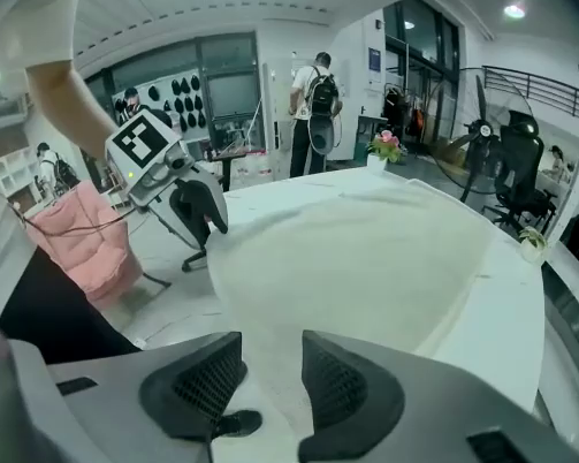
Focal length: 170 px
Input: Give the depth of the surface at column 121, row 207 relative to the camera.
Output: Looks like 2241 millimetres.
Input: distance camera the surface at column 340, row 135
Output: Somewhere near 2607 millimetres.
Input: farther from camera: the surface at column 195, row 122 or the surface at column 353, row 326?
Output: The surface at column 195, row 122 is farther.
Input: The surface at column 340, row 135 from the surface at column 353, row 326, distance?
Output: Around 3036 millimetres, point to point.
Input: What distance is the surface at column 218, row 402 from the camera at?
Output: 70 millimetres or so.
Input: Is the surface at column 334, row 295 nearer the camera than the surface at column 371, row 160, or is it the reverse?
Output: The surface at column 334, row 295 is the nearer one.
